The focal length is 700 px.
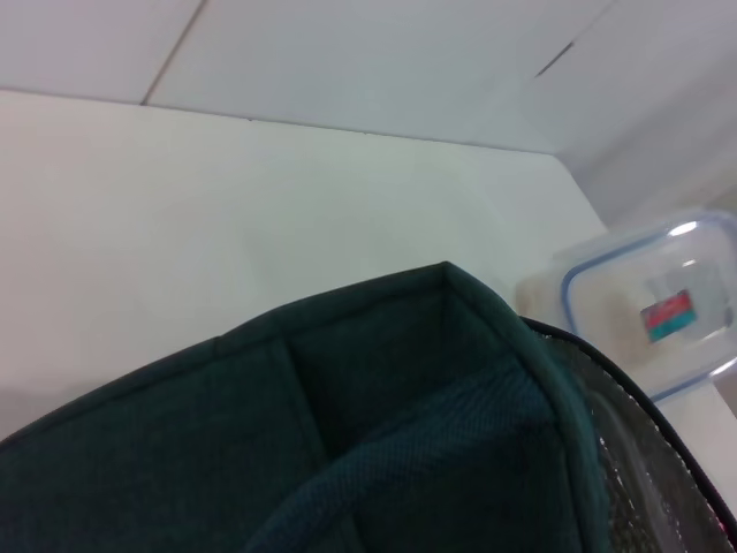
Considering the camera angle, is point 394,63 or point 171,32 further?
point 394,63

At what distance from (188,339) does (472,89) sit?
38.7 centimetres

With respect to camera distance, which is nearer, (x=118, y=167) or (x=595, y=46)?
(x=118, y=167)

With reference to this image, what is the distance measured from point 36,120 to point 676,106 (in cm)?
80.5

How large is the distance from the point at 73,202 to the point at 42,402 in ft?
0.409

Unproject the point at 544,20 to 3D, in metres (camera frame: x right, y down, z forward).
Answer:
(0.155, -0.220, 0.599)

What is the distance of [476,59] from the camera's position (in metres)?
0.608

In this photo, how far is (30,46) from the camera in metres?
0.390

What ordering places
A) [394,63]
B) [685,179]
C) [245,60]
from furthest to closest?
[685,179] → [394,63] → [245,60]

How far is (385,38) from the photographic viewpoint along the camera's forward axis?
52.5cm

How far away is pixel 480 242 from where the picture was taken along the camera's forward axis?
2.193ft

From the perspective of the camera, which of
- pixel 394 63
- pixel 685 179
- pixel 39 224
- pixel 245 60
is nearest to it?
pixel 39 224

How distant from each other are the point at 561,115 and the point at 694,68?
18.7 centimetres

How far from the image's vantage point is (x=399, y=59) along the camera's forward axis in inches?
21.93

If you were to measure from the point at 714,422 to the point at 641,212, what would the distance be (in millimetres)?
685

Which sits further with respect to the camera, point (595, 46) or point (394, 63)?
point (595, 46)

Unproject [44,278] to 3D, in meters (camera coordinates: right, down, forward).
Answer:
(-0.162, -0.001, 0.361)

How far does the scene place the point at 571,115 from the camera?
0.811m

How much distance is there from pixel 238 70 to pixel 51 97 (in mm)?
123

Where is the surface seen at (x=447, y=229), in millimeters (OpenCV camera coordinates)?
(79, -46, 640)

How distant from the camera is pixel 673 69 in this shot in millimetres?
818

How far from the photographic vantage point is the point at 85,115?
43.9cm

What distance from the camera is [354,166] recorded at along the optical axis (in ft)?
1.965
